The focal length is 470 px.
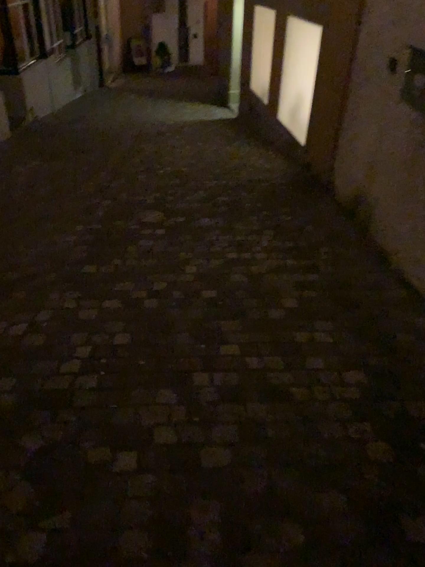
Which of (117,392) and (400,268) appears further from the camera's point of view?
(400,268)

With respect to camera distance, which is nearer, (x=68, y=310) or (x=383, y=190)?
(x=68, y=310)

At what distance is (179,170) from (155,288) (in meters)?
2.51

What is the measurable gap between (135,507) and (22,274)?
1.73 metres

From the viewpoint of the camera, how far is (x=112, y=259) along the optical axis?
289 centimetres

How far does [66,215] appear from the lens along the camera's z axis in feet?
11.7

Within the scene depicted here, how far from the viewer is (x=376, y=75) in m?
3.21

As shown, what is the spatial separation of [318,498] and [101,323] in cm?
128

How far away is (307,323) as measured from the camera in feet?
7.53

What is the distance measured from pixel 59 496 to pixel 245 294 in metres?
1.42

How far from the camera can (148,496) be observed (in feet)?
4.65

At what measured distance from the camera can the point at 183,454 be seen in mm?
1565

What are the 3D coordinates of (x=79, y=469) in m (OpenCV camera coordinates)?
(-0.42, 0.61, 1.49)

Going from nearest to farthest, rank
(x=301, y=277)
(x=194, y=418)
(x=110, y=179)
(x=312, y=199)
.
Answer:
(x=194, y=418)
(x=301, y=277)
(x=312, y=199)
(x=110, y=179)

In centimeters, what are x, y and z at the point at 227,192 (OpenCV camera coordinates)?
(14, -74, 411)

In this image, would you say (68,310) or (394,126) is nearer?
(68,310)

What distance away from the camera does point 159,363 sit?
2.00 meters

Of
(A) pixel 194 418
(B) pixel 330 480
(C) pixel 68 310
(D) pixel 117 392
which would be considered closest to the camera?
(B) pixel 330 480

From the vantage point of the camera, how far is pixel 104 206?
379 cm

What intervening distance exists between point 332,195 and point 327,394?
2.66 meters

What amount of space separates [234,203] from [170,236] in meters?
0.86

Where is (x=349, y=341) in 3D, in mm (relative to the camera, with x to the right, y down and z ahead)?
(637, 294, 2168)

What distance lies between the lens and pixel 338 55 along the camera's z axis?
4.13m
